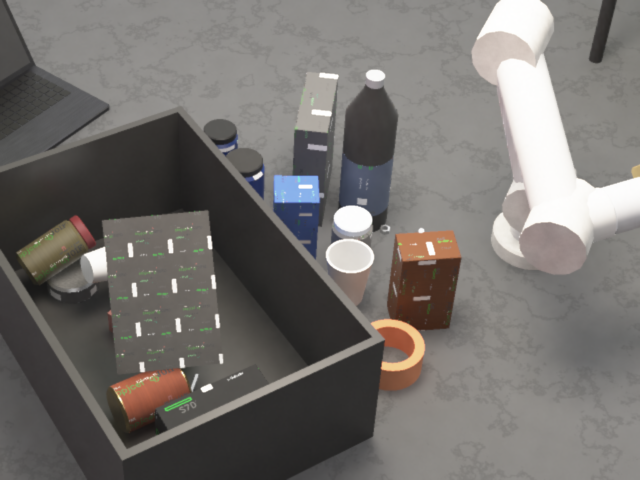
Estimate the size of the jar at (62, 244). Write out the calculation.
Real size ≈ 11.6 cm
Endpoints: (25, 270), (86, 229)
Size in pixels = √((86 − 25)² + (270 − 229)²) = 73 px
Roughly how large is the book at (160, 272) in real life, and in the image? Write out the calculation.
Real size ≈ 22.8 cm
Endpoints: (155, 215), (170, 368)
Size in pixels = √((170 − 155)² + (368 − 215)²) = 154 px
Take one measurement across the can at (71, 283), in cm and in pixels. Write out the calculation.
Real size ≈ 6.3 cm
Endpoints: (62, 270), (83, 301)
Size in pixels = √((83 − 62)² + (301 − 270)²) = 37 px
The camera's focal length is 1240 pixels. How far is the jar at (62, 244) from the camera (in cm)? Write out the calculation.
Depth = focal length × real size ÷ size in pixels = 1240 × 11.6 ÷ 73 = 197.0 cm
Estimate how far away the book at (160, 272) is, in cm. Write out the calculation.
Depth = focal length × real size ÷ size in pixels = 1240 × 22.8 ÷ 154 = 183.6 cm
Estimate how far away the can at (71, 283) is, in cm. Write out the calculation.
Depth = focal length × real size ÷ size in pixels = 1240 × 6.3 ÷ 37 = 211.1 cm
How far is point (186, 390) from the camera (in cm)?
184.3
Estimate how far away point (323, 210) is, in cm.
218.8
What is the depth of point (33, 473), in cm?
179.6
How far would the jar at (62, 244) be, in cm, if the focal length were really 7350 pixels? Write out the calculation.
Depth = focal length × real size ÷ size in pixels = 7350 × 11.6 ÷ 73 = 1167.9 cm
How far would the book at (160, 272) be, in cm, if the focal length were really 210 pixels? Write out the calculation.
Depth = focal length × real size ÷ size in pixels = 210 × 22.8 ÷ 154 = 31.1 cm
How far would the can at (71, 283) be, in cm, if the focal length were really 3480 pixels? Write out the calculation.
Depth = focal length × real size ÷ size in pixels = 3480 × 6.3 ÷ 37 = 592.5 cm
